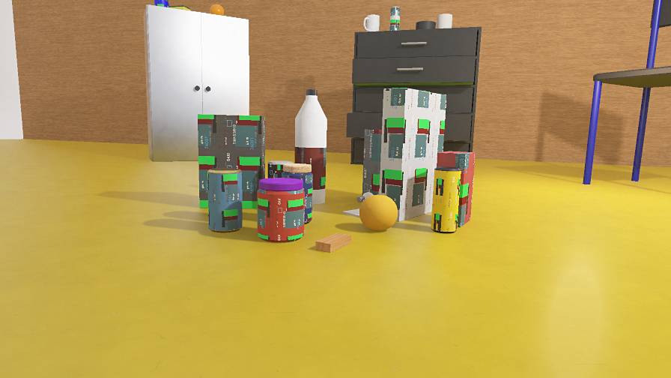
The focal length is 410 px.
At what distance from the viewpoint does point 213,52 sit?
2334 mm

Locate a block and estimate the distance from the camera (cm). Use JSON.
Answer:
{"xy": [333, 242], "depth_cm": 70.0}

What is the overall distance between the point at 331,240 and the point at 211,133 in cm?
47.9

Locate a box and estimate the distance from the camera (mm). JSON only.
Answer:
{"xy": [410, 148], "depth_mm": 943}

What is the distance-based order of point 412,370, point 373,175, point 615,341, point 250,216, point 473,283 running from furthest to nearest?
point 373,175
point 250,216
point 473,283
point 615,341
point 412,370

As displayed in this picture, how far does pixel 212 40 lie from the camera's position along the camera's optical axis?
2321mm

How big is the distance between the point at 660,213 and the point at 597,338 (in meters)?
0.948

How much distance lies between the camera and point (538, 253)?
0.719 meters

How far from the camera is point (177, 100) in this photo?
7.478ft

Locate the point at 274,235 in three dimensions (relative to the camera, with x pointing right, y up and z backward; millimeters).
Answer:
(-110, -83, -738)

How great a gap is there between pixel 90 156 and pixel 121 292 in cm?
239.2

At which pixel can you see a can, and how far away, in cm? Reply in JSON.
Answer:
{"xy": [225, 199], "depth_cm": 79.2}

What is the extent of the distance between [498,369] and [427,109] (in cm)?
71.8

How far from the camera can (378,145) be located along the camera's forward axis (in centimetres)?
117.4

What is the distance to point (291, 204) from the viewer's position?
737mm

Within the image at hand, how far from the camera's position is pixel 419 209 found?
100.9 cm

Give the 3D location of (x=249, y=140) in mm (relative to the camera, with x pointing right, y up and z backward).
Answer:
(-215, 120, -1019)

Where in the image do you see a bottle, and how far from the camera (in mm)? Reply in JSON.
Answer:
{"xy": [312, 142], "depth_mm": 1106}

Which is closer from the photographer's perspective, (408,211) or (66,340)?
(66,340)

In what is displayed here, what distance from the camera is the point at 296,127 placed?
1119mm
